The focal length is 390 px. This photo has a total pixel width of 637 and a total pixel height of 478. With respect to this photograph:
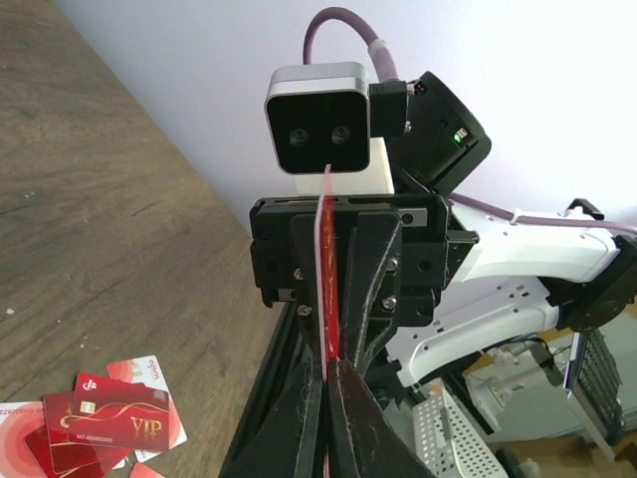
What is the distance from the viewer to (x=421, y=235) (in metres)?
0.203

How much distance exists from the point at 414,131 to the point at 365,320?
0.143 metres

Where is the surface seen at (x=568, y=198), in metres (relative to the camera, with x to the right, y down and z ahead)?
(0.448, -0.080, 0.702)

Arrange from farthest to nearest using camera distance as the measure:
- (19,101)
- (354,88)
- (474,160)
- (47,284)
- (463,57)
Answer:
(463,57)
(19,101)
(47,284)
(474,160)
(354,88)

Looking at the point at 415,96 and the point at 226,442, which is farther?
the point at 226,442

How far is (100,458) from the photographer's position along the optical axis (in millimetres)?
281

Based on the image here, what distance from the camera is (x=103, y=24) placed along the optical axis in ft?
2.235

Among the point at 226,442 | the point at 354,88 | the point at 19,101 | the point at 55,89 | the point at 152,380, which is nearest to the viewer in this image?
the point at 354,88

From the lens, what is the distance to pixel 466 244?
30.2cm

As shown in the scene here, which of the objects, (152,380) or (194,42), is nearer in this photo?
(152,380)

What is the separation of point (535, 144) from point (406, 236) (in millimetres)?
600

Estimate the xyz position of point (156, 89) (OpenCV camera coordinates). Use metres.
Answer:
(-0.303, -0.280, 0.707)

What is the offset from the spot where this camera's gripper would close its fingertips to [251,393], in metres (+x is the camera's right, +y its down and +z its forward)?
(-0.086, 0.146, 0.369)

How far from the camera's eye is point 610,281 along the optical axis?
0.383m

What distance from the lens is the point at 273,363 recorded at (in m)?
0.535

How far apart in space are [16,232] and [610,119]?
2.755 feet

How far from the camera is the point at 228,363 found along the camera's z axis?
46.2 centimetres

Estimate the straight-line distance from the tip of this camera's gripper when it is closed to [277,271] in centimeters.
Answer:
11.8

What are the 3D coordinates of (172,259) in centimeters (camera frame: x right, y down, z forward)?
(-18.9, 2.1, 49.2)

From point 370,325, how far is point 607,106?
2.308 ft

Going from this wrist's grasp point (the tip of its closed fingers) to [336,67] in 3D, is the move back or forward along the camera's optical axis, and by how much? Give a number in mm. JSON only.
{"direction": "forward", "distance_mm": 67}

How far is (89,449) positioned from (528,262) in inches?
15.38

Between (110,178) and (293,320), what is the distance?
35.0 centimetres

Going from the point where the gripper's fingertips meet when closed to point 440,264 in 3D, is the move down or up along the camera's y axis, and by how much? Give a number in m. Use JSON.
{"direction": "up", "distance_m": 0.023}

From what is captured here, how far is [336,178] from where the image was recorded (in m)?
0.202

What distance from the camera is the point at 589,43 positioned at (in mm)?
617

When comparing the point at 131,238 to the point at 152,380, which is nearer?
the point at 152,380
